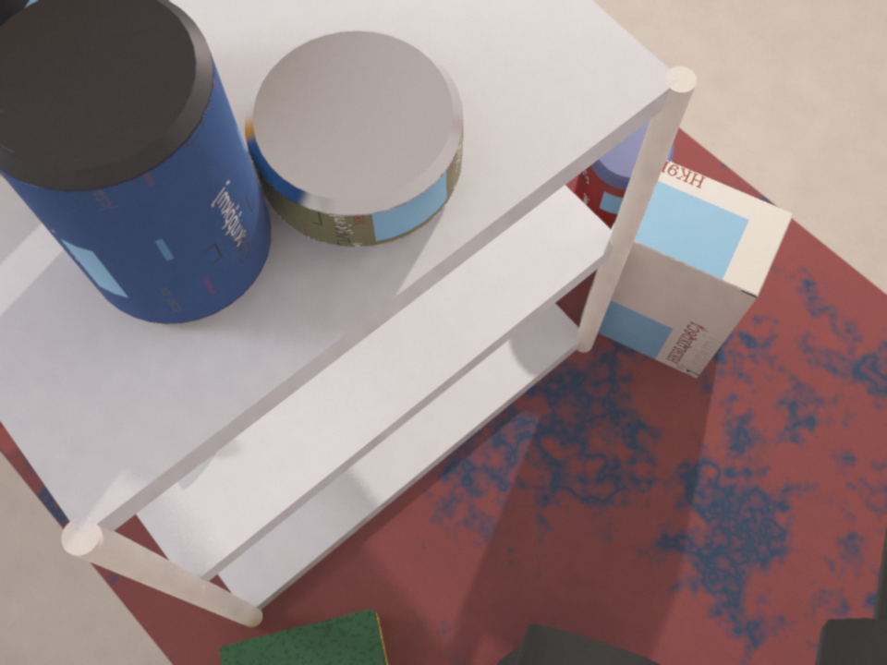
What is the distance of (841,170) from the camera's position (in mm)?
1521

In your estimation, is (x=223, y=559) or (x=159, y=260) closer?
(x=159, y=260)

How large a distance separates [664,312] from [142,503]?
388mm

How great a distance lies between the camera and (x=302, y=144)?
36.0 centimetres

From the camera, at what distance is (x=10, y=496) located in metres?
1.33

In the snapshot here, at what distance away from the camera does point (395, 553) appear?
65.5cm

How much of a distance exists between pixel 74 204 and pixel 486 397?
0.43 meters

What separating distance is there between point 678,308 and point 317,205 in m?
0.34

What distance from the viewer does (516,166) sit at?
0.40 m

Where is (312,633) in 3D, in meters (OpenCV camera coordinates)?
(-0.083, 0.192, 0.607)

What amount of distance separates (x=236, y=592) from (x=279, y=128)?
37.3cm

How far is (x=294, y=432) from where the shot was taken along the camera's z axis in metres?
0.51

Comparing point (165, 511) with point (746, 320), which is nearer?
point (165, 511)

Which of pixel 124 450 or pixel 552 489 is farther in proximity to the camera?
pixel 552 489

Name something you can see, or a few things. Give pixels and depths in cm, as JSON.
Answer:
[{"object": "can", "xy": [131, 154], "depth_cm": 27.2}]

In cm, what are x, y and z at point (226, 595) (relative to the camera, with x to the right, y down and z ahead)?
(-12.3, 14.9, 53.9)

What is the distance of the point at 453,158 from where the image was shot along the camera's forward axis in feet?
1.19

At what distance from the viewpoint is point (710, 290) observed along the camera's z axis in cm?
58.1
